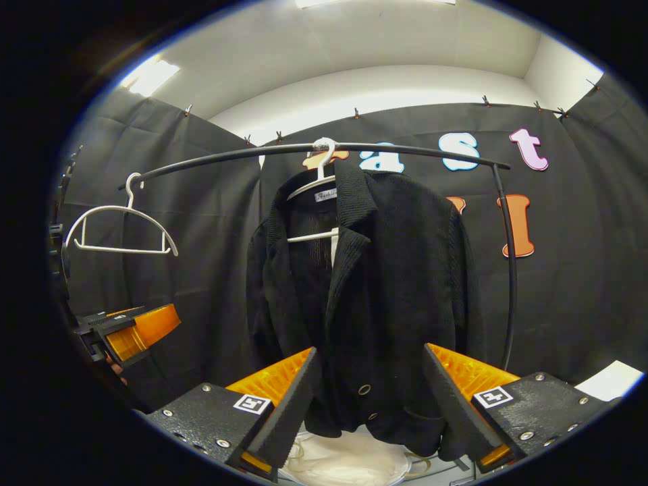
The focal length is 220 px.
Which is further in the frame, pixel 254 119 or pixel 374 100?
pixel 254 119

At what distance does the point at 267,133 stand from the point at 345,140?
2.364 ft

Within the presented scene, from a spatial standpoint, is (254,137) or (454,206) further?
(254,137)

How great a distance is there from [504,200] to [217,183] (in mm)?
1299

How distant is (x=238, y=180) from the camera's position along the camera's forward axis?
121.1 centimetres

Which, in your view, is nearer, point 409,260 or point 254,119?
point 409,260

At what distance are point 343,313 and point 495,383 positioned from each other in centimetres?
23.3

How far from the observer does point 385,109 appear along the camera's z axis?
3.383 feet

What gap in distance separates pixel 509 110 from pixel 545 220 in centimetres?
76.3

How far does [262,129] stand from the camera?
149.3cm

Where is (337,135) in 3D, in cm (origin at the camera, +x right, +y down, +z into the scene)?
(5.0, -73.4, 114.8)

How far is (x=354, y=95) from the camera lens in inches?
45.68

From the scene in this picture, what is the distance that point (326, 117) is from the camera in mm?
1225

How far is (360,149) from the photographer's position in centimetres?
38.7

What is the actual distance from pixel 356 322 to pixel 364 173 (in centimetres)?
24.6

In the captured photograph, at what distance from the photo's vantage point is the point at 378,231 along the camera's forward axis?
26.7cm

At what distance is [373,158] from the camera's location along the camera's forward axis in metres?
1.026

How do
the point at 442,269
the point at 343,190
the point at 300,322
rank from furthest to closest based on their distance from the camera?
the point at 300,322 > the point at 343,190 > the point at 442,269

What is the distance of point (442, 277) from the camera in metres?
0.219

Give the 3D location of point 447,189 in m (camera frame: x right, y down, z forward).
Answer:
(0.540, -0.281, 0.821)

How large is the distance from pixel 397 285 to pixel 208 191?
45.25 inches

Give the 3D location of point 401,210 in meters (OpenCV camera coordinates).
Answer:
(0.097, -0.047, 0.258)

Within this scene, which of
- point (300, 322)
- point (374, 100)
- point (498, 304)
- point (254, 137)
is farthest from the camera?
point (254, 137)
